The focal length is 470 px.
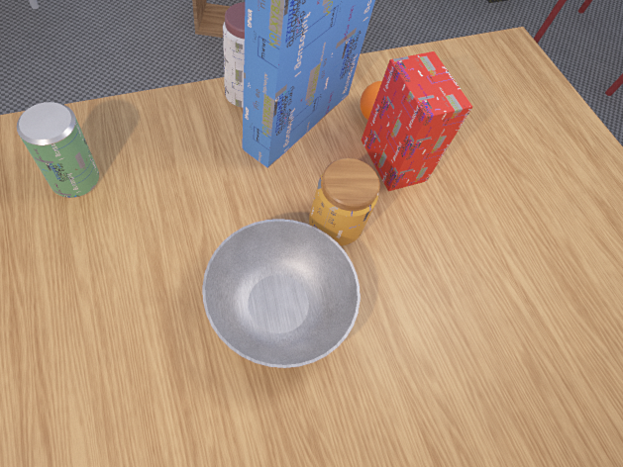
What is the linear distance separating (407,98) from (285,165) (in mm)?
204

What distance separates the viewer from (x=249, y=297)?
0.594 meters

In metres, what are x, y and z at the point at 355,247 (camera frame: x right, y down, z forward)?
(0.059, 0.019, 0.654)

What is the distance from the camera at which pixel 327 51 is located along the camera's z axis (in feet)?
2.005

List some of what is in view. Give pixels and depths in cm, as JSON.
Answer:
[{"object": "bowl", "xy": [280, 293], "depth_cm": 60.3}, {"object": "can", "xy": [58, 148], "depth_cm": 53.9}, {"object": "jar", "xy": [345, 200], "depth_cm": 56.1}, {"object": "box", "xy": [306, 29], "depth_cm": 52.6}]

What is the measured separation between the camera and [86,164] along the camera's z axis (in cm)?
59.6

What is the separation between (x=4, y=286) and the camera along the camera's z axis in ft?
1.837

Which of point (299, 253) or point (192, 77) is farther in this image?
point (192, 77)

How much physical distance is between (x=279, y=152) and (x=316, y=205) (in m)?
0.135

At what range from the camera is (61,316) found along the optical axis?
554mm

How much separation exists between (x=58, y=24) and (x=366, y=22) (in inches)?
66.52

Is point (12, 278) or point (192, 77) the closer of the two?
point (12, 278)

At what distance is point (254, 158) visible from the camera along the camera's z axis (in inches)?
27.61

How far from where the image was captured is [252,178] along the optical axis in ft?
2.244

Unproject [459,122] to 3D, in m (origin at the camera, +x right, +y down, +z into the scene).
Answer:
(0.185, -0.140, 0.604)

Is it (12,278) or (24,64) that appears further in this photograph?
(24,64)

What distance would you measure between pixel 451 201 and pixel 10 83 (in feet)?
5.526

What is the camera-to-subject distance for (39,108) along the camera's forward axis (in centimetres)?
54.3
